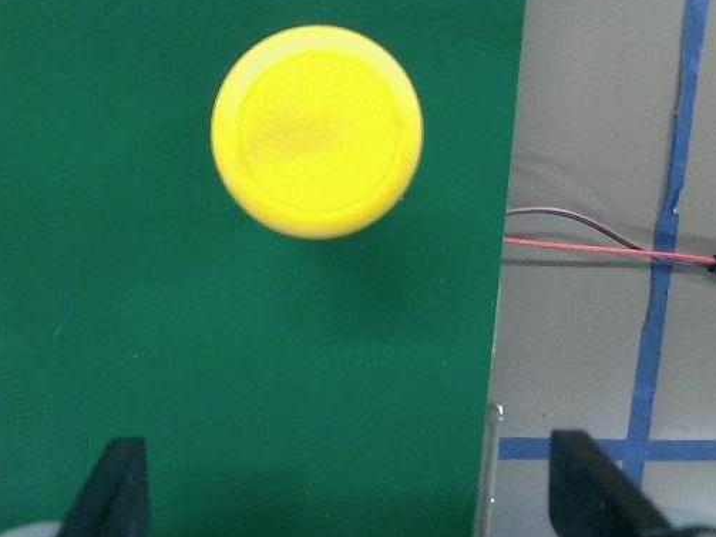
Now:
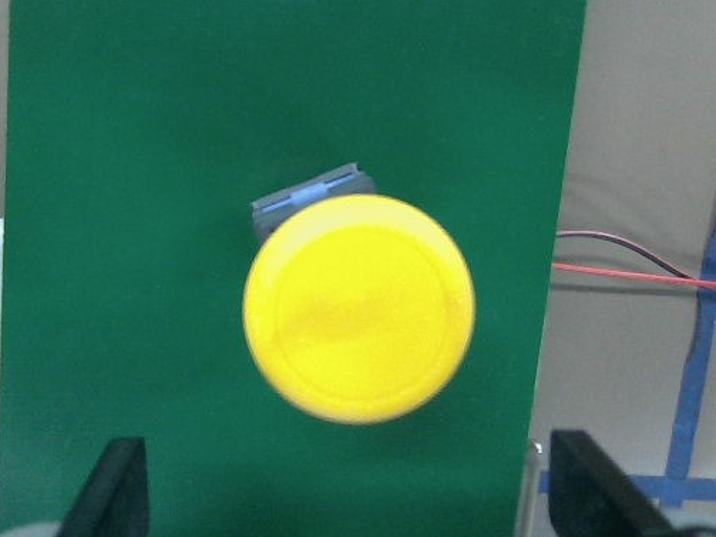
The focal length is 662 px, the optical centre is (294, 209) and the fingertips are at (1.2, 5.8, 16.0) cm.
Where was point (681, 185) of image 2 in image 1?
[631, 163]
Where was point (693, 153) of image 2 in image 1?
[642, 131]
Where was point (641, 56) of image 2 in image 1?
[588, 42]
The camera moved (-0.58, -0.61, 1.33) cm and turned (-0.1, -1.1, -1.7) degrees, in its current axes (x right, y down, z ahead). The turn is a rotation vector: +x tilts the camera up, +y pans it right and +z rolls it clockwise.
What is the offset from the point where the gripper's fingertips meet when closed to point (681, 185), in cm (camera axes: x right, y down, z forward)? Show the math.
Same point in image 1: (631, 163)
Lens distortion: small
Without the rotation = (631, 163) rotated by (0.1, 1.1, 1.7) degrees = (648, 172)
Parallax in x = 648 - 681 = -33 px
Pixels from centre = 648 - 294 = 354 px
Depth = (focal length * move right - pixels from centre * move ahead) / parallax = (662 * (-0.58) - 354 * 1.33) / (-33) = (-383.96 - 470.82) / (-33) = -854.78 / (-33) = 25.9 cm
Right of the camera = (x - centre x) * depth / focal length = (681 - 294) * 25.9 / 662 = 15.1 cm
Down from the camera = (y - centre y) * depth / focal length = (185 - 209) * 25.9 / 662 = -0.9 cm
From the fingertips = (right, down, depth) - fingertips = (15.1, -0.9, 25.9) - (1.2, 5.8, 16.0) = (13.9, -6.7, 9.9) cm
Between the fingers? no
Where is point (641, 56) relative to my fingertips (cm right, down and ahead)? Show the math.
Same point in image 1: (588, 42)
Lens distortion: small
Without the rotation = (588, 42) rotated by (0.1, 1.1, 1.7) degrees = (608, 48)
Parallax in x = 608 - 641 = -33 px
Pixels from centre = 608 - 294 = 314 px
Depth = (focal length * move right - pixels from centre * move ahead) / parallax = (662 * (-0.58) - 314 * 1.33) / (-33) = (-383.96 - 417.62) / (-33) = -801.58 / (-33) = 24.3 cm
Right of the camera = (x - centre x) * depth / focal length = (641 - 294) * 24.3 / 662 = 12.7 cm
Down from the camera = (y - centre y) * depth / focal length = (56 - 209) * 24.3 / 662 = -5.6 cm
From the fingertips = (right, down, depth) - fingertips = (12.7, -5.6, 24.3) - (1.2, 5.8, 16.0) = (11.5, -11.4, 8.3) cm
Between the fingers? no
